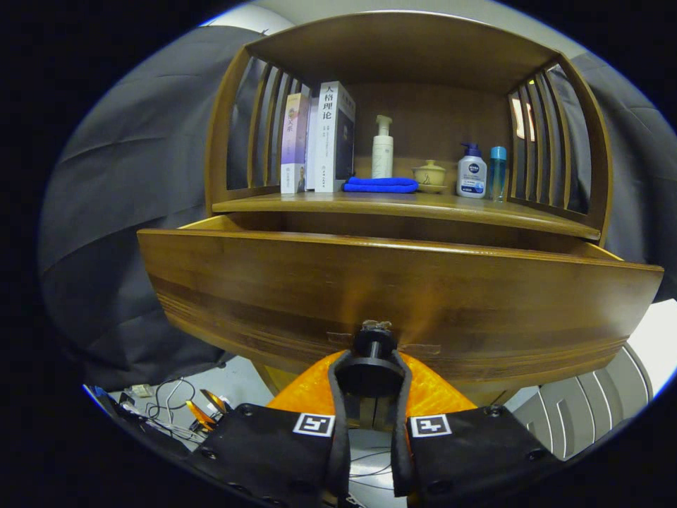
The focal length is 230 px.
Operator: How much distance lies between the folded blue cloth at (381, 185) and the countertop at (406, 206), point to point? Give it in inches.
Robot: Approximately 7.7 inches.
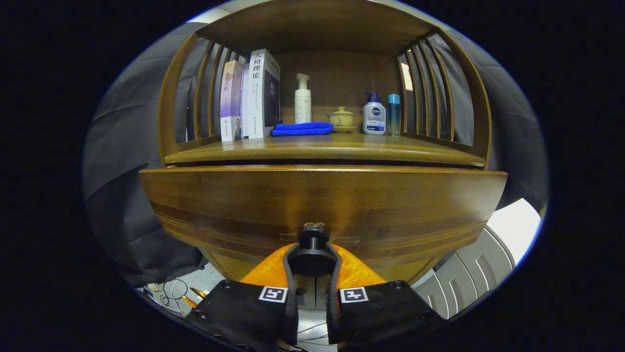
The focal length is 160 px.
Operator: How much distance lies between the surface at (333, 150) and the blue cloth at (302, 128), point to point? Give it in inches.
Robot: Approximately 8.0 inches.
